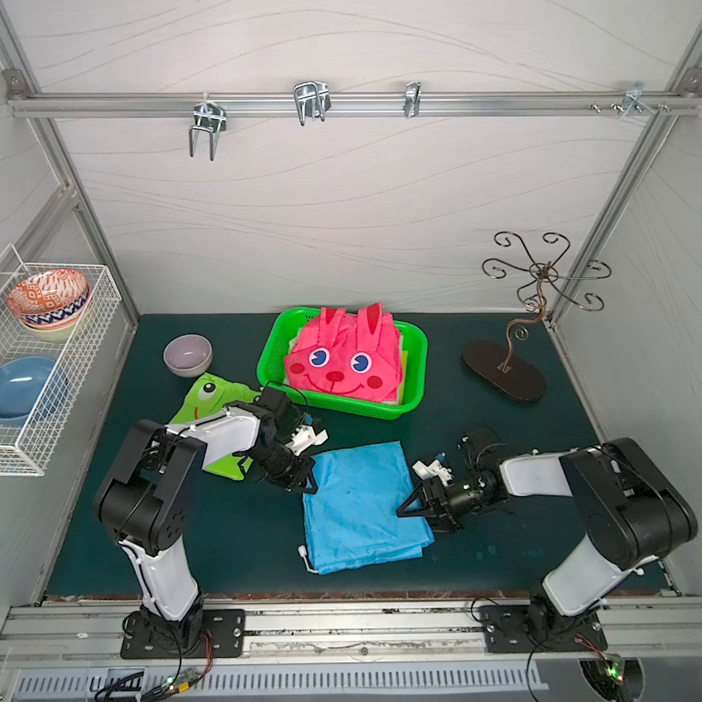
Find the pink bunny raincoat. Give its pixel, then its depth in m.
(357, 355), 1.036 m
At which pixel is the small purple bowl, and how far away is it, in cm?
(187, 356), 110.6 cm
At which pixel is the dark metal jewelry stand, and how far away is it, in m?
(491, 367), 1.106 m
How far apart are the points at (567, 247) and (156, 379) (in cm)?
98.0
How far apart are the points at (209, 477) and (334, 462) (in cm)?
26.7
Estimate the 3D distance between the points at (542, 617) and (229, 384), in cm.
76.8
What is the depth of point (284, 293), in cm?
119.9
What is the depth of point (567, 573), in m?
0.613
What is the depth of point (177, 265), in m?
1.129
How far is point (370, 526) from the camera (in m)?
0.845
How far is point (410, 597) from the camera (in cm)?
79.5
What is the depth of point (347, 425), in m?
1.057
